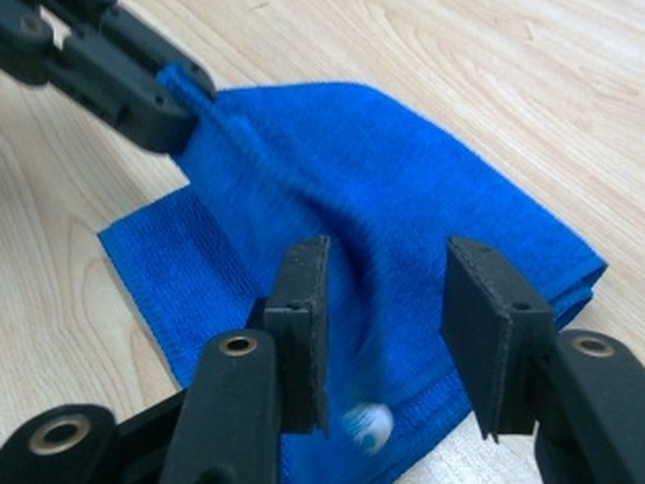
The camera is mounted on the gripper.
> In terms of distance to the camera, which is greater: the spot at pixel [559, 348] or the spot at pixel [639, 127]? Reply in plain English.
For the spot at pixel [559, 348] versus the spot at pixel [639, 127], the deeper object is the spot at pixel [639, 127].
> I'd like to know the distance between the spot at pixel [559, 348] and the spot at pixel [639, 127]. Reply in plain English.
The segment joining the spot at pixel [559, 348] and the spot at pixel [639, 127] has a length of 0.225m.
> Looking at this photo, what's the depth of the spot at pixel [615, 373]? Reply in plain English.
From the lens, the spot at pixel [615, 373] is about 0.058m away.
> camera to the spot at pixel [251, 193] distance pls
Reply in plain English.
The spot at pixel [251, 193] has a depth from the camera of 0.141m.
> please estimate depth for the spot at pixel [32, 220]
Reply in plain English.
The z-distance from the camera to the spot at pixel [32, 220] is 0.218m.
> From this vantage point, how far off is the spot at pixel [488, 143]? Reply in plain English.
The camera sees the spot at pixel [488, 143] at a depth of 0.228m.
